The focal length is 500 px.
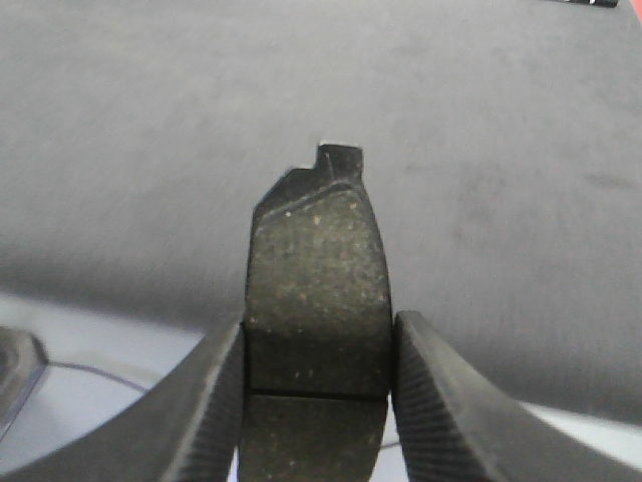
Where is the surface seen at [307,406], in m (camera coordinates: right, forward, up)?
(-0.003, 0.111, -0.040)

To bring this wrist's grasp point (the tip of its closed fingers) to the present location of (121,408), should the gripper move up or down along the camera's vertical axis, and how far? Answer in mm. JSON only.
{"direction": "down", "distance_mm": 89}

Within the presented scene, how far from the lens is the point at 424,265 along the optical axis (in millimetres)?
383

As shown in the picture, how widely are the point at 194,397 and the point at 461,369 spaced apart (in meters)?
0.05

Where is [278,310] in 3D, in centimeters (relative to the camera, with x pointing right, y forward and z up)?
(-0.9, 10.6, -1.8)

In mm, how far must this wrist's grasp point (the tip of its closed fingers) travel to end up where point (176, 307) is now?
265

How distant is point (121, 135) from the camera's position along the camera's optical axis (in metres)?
0.47

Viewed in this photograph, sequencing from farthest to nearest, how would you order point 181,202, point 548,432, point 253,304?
1. point 181,202
2. point 253,304
3. point 548,432

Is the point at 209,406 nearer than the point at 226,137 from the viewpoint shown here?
Yes

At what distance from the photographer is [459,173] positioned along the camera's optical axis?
1.522ft

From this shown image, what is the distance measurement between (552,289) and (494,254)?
4.9 cm

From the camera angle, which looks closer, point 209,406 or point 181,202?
point 209,406

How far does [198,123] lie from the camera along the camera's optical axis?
487 millimetres

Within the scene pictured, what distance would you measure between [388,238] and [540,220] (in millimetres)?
136

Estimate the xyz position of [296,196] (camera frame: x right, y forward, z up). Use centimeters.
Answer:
(-0.5, 10.3, 0.6)

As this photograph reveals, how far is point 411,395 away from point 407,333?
1.2cm

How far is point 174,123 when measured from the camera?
1.598 ft

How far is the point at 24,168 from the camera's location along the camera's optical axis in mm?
441

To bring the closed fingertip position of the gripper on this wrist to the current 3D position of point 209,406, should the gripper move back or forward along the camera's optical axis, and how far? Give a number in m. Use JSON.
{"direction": "back", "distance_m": 0.040}

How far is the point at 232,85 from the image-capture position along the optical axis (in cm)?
53.2

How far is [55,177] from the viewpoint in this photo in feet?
1.43

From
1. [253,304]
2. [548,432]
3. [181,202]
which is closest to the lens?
[548,432]

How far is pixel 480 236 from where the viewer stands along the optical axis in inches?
16.15

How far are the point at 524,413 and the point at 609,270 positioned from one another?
14.43 inches

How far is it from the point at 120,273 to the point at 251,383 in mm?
299

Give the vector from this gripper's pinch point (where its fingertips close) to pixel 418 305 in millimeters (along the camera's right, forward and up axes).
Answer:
(70, 236, -28)

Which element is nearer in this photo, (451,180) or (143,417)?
(143,417)
